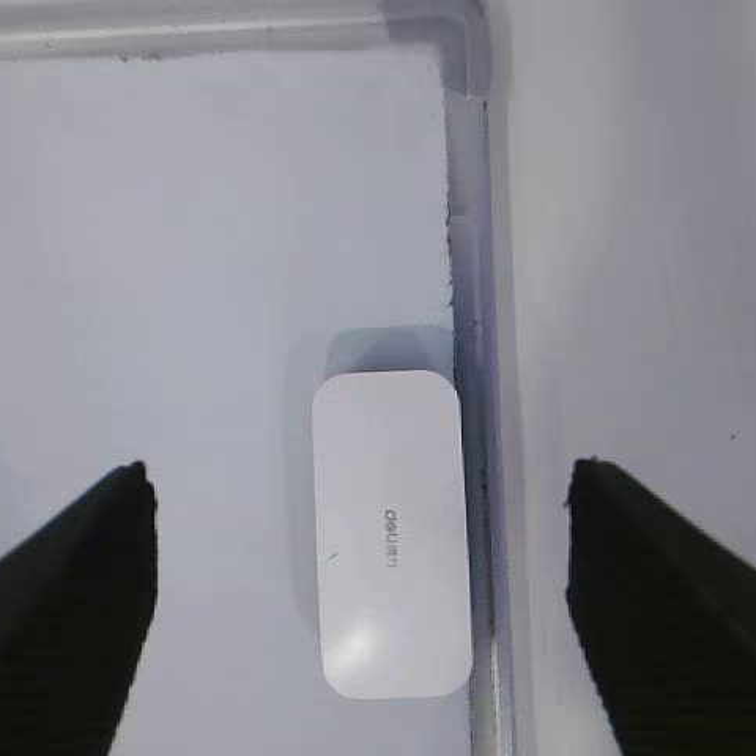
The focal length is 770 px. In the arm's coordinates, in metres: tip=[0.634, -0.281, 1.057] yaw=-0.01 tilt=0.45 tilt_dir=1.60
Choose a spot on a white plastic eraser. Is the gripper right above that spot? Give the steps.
White plastic eraser: pixel (389, 476)
Spot straight below the gripper: (360, 417)
Offset right in the image ≈ 0.012 m
Offset up in the image ≈ -0.026 m
Image right, in the arm's axes = (cos(yaw), sin(yaw)) = (cos(-0.01), sin(-0.01)) = (1.000, -0.010)
Image up, in the arm's axes = (-sin(yaw), cos(yaw)) = (0.010, 1.000)
Move = offset right × image right + offset up × image up = 0.012 × (1.000, -0.010) + (-0.026) × (0.010, 1.000) = (0.012, -0.026) m
Goal = tip + move = (0.634, -0.281) + (0.012, -0.026) = (0.646, -0.307) m
Length of the move = √(0.012² + (-0.026)²) = 0.029 m
Lined up (within 0.02 m)? 0.029 ≥ 0.02, so no
